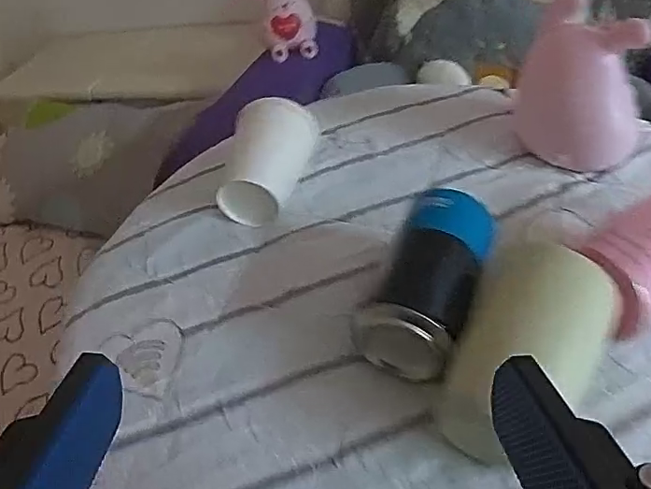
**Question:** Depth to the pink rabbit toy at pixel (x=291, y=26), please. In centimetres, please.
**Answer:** approx. 104.3 cm

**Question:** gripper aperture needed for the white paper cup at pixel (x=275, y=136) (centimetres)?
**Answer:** approx. 6.0 cm

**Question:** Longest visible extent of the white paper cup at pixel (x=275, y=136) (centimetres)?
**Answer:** approx. 11.0 cm

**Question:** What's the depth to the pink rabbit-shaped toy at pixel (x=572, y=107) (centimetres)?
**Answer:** approx. 42.6 cm

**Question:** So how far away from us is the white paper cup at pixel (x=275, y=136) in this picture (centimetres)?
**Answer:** approx. 45.9 cm

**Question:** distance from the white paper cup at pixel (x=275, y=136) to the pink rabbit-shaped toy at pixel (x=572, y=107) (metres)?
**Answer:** approx. 0.243 m

